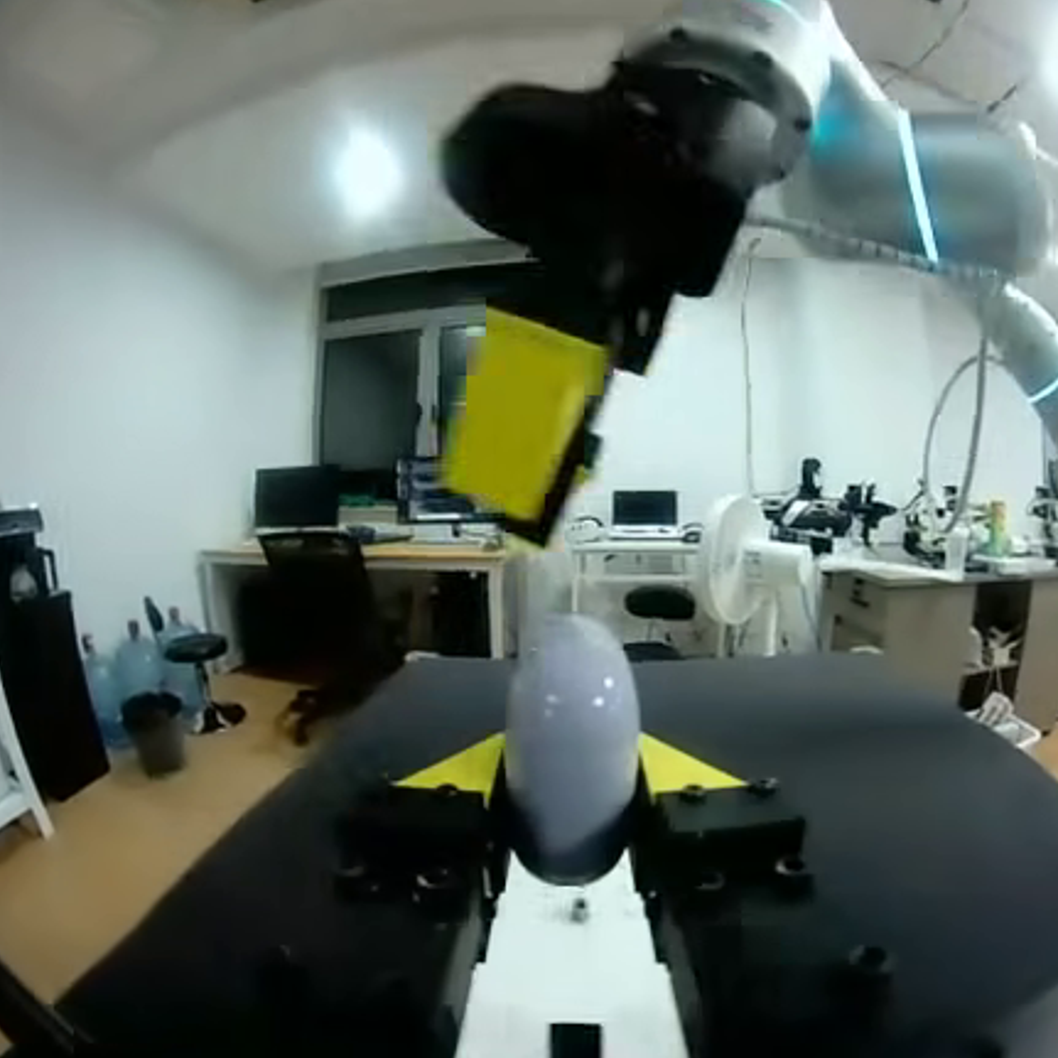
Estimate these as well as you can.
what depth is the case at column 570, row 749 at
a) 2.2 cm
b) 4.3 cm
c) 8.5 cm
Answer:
c
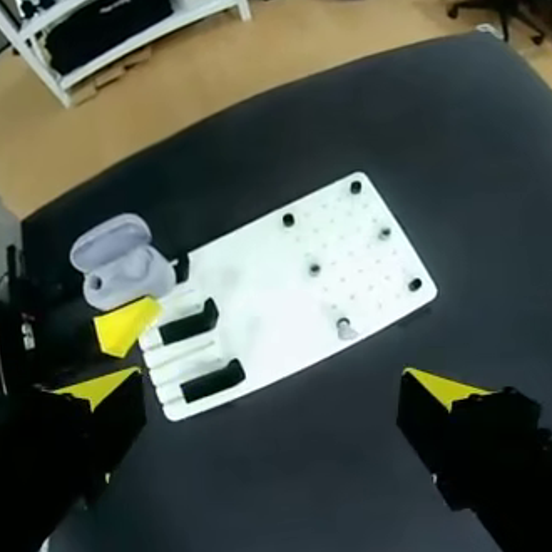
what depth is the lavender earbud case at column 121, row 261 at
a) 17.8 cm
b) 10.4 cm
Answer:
a
